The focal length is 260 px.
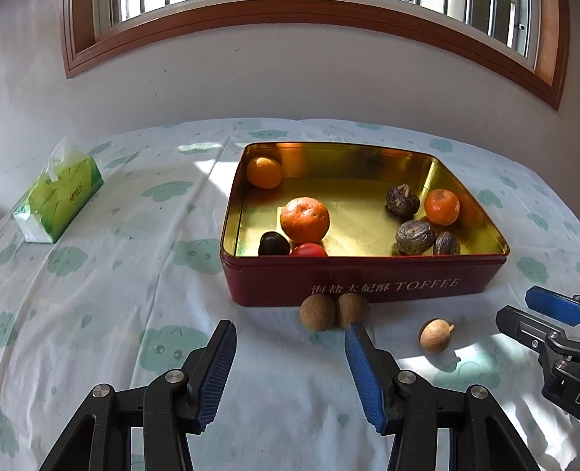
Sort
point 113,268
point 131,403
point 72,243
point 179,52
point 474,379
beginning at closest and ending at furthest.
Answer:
point 131,403 → point 474,379 → point 113,268 → point 72,243 → point 179,52

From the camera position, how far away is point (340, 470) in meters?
0.098

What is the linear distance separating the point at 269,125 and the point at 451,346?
44.7cm

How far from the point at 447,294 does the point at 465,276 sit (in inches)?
0.96

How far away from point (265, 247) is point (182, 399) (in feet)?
0.466

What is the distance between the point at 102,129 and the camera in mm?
604

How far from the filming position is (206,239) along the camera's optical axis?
233 mm

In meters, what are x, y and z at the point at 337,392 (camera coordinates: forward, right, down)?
(0.136, 0.030, 0.095)

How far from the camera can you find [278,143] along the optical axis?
0.279 meters

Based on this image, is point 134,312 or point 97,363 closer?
point 97,363

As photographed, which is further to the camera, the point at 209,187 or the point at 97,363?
the point at 209,187

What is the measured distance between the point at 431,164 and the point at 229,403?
0.329 m

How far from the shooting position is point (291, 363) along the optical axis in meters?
0.151

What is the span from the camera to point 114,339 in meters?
0.153

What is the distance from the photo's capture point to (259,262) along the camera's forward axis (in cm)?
15.3

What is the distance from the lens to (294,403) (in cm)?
13.1

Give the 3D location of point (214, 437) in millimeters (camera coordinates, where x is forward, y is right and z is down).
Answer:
(112, -45, 117)

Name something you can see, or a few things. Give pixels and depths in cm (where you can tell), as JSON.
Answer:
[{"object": "red tomato-like fruit", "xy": [308, 250]}, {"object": "red toffee tin", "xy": [364, 284], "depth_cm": 16.7}]
